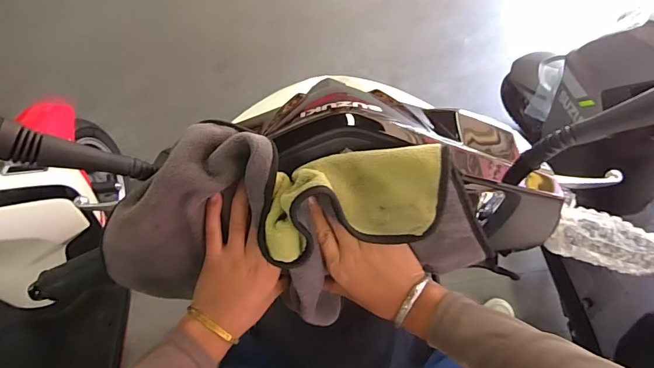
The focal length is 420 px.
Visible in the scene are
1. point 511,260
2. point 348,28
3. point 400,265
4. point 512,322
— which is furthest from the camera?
point 348,28

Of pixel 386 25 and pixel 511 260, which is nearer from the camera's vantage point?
pixel 511 260

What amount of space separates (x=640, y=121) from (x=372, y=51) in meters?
1.54

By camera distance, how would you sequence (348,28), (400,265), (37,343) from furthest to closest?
(348,28) → (37,343) → (400,265)

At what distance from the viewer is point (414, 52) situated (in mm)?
1782

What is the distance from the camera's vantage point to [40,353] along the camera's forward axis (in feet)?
3.62

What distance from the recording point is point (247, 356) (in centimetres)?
105.5

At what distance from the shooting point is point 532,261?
134.7 cm

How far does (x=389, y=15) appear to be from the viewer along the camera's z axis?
1850 millimetres

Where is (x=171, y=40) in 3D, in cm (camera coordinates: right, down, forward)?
(-70.7, -65.2, 188.7)

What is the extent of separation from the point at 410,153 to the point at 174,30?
6.027ft

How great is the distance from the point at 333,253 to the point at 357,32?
5.271ft

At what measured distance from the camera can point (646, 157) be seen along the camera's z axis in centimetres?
100.3

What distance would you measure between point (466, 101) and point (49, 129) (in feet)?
4.60

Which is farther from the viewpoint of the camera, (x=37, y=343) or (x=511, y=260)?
(x=511, y=260)

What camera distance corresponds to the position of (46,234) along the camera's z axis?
0.84 metres

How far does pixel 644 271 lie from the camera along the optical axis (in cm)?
44.7

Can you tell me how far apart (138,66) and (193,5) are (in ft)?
1.25

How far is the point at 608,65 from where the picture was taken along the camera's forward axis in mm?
900

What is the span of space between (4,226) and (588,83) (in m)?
1.25

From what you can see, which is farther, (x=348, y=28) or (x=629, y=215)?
(x=348, y=28)

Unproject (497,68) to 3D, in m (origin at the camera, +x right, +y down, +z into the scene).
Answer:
(0.677, -0.457, 1.647)

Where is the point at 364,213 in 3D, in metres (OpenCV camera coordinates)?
(0.035, 0.028, 0.391)
